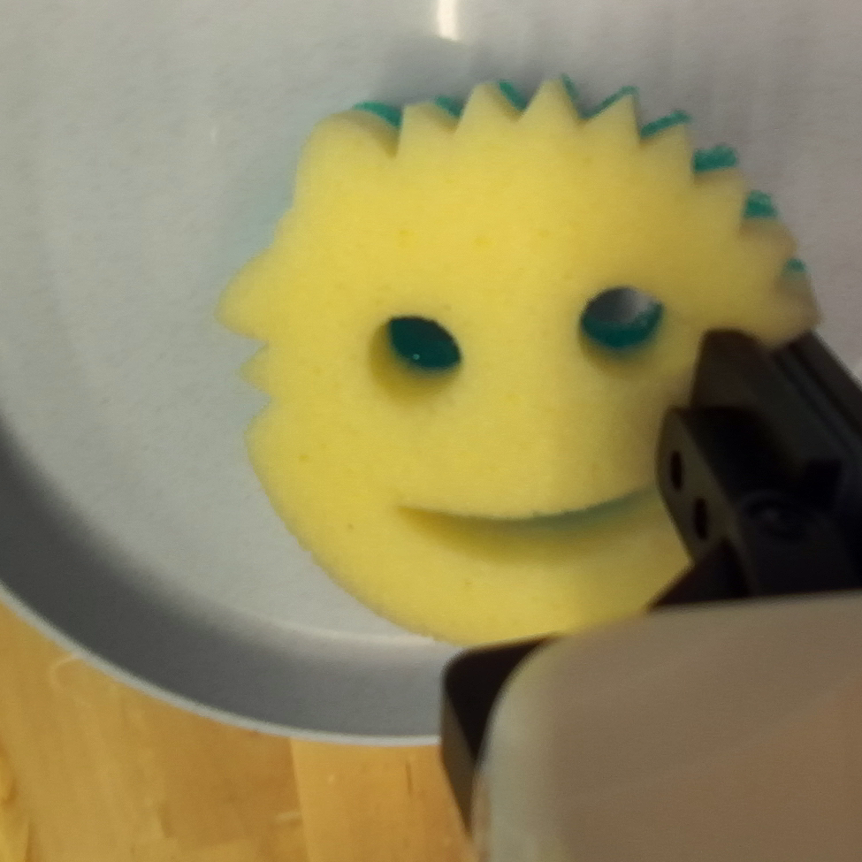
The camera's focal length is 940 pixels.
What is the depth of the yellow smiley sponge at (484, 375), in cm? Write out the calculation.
Physical size ≈ 9.9 cm
Edge pixels: (364, 604), (634, 90)
Apparent size = √((634 − 364)² + (604 − 90)²) = 581 px
Depth = focal length × physical size ÷ apparent size = 940 × 9.9 ÷ 581 = 16.0 cm
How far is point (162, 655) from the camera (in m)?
0.213
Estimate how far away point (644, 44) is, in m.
0.190
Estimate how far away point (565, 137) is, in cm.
13.9
